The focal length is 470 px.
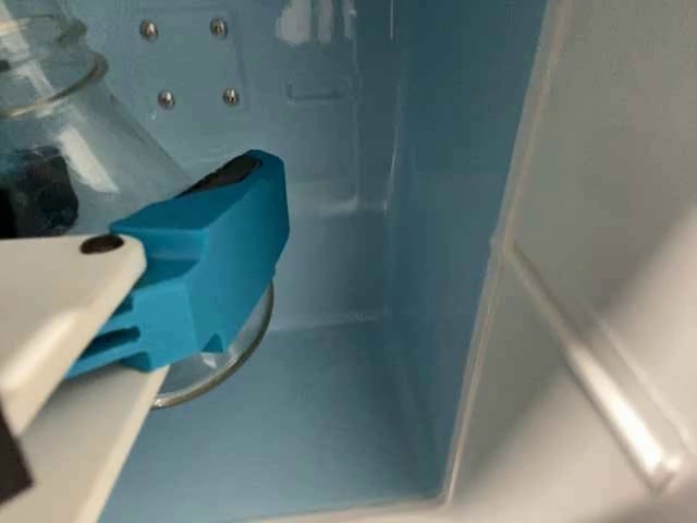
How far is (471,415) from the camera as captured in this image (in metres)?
0.190

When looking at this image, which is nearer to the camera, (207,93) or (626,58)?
(626,58)

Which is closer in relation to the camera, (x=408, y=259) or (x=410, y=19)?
(x=410, y=19)

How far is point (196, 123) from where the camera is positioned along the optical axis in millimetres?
243

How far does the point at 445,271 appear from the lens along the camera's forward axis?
19.7 cm

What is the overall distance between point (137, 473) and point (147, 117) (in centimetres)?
18.5

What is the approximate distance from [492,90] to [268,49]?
128 millimetres

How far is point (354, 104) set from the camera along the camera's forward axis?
0.248 metres

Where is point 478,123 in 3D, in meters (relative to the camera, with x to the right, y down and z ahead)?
(0.043, -0.044, 0.152)

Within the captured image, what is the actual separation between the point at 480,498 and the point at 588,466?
0.090 metres

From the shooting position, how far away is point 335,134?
256mm

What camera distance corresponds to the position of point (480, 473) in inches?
7.38

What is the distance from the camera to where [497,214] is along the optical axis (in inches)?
5.66

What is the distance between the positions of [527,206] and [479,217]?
0.107 feet

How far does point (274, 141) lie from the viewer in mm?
254

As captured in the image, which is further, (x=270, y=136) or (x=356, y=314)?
(x=356, y=314)

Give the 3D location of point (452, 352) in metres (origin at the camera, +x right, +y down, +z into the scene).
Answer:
(0.046, 0.038, 0.200)
